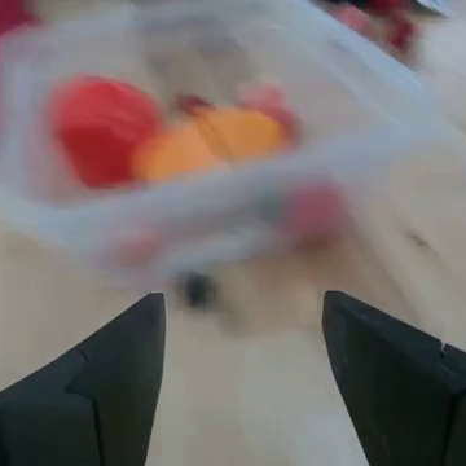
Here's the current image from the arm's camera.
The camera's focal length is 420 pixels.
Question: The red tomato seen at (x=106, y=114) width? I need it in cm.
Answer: About 5.4 cm.

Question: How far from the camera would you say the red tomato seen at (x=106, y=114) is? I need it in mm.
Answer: About 202 mm.

